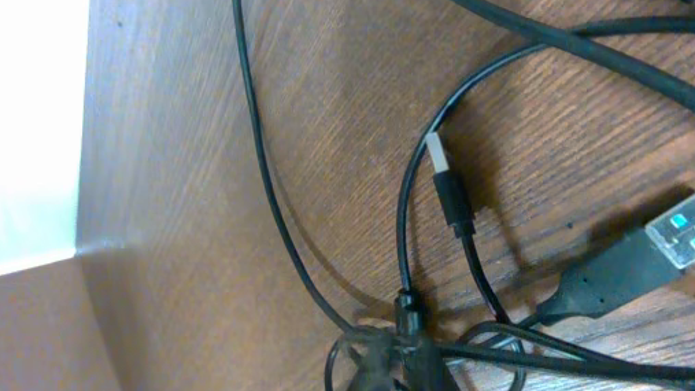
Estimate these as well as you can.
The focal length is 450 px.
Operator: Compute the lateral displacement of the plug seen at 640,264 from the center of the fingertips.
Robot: 5.4 cm to the right.
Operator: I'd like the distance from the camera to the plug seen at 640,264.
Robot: Around 10.2 cm.
